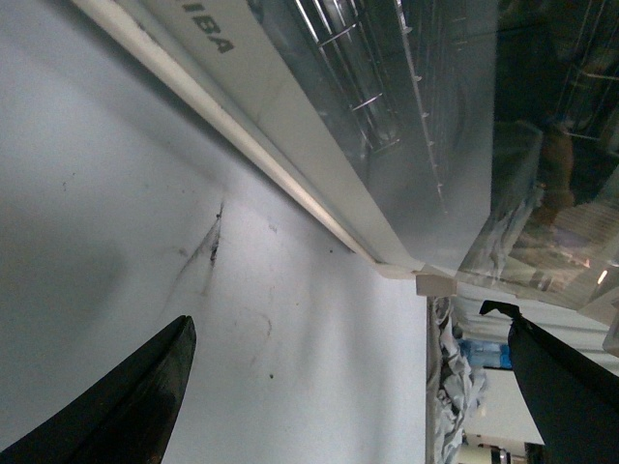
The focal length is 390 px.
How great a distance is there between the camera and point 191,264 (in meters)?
0.158

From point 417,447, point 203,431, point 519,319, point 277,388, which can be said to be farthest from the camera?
point 417,447

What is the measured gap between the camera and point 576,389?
76 millimetres

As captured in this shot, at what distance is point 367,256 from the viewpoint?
0.950 feet

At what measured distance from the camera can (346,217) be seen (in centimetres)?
22.5

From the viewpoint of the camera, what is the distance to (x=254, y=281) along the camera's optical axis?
20.2cm

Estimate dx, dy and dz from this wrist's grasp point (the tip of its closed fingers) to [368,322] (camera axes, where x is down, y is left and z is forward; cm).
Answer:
(6.8, -5.3, 30.4)

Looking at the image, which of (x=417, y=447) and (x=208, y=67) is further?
(x=417, y=447)

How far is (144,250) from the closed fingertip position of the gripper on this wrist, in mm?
77

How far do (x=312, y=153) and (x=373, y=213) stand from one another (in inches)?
2.72

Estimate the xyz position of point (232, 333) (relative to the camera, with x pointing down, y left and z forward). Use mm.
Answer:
(45, 36, 183)

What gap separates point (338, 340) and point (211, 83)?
0.810 feet

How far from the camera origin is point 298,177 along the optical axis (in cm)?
17.6

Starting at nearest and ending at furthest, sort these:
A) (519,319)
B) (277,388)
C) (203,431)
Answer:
1. (519,319)
2. (203,431)
3. (277,388)

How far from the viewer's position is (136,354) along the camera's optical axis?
0.083 meters

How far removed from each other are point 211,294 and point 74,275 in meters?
0.064

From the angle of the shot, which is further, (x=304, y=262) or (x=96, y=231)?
(x=304, y=262)

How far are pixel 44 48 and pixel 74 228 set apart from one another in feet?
0.165

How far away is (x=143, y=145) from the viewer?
137 millimetres

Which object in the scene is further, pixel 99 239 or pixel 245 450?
pixel 245 450

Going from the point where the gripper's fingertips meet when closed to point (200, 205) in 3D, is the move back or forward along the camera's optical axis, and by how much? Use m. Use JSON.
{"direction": "forward", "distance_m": 0.062}

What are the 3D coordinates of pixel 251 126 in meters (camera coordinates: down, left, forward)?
(-0.040, 0.021, 0.140)

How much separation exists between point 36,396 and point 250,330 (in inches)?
4.09

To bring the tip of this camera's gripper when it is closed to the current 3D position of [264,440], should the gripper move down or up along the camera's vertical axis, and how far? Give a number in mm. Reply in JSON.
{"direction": "down", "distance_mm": 88}

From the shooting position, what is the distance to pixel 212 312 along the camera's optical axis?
0.553 feet

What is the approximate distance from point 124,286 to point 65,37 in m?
0.077

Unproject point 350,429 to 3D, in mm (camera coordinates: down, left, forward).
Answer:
(172, -37, 344)
